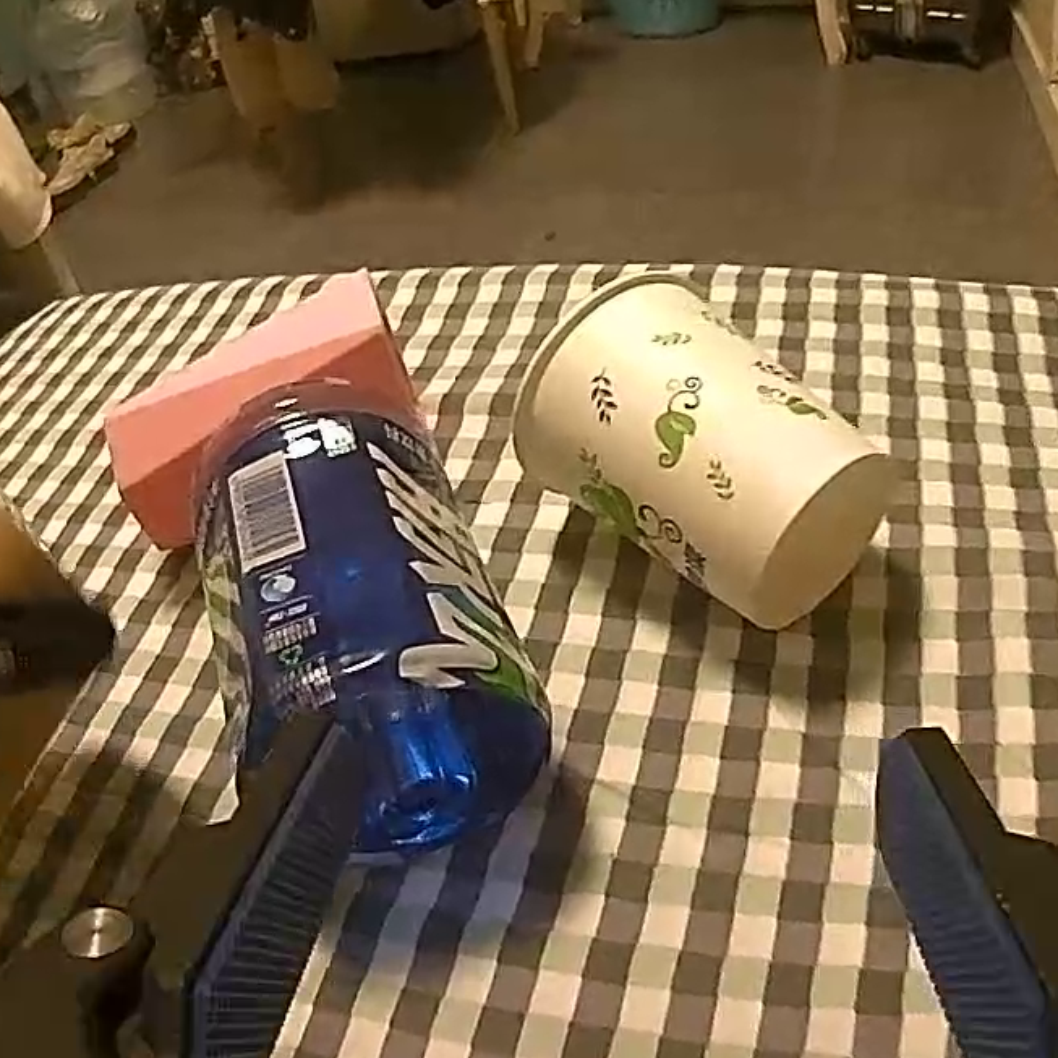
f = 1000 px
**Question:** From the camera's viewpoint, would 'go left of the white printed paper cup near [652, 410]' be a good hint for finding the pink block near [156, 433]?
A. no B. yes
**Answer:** B

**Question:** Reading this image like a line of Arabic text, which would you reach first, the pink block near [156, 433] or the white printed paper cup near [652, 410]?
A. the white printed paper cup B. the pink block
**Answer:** A

